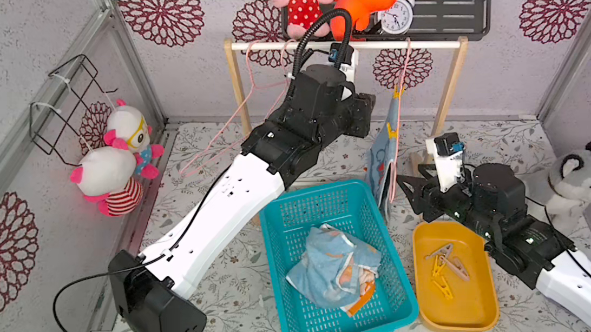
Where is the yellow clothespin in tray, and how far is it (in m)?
(441, 284), 0.893 m
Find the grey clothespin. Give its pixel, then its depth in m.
(444, 250), 0.948 m
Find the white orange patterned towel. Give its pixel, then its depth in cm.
(367, 278), 89.1 cm
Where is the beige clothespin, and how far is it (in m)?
(454, 264), 0.920 m
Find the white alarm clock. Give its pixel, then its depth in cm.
(396, 20), 91.9 cm
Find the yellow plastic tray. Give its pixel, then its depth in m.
(455, 278), 0.905 m
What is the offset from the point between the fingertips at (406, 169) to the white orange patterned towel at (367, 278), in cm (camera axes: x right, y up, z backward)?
-6.1, -24.6, -14.3
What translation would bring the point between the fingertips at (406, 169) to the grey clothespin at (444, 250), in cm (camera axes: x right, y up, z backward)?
12.5, -19.7, -20.0
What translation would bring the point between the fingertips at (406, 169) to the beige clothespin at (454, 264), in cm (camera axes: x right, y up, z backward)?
14.1, -22.1, -17.2
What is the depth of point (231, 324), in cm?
85.4
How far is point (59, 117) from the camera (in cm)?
77.1
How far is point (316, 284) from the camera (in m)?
0.85
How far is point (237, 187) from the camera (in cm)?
48.9
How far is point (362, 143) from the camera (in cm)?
118.7
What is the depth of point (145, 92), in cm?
117.0
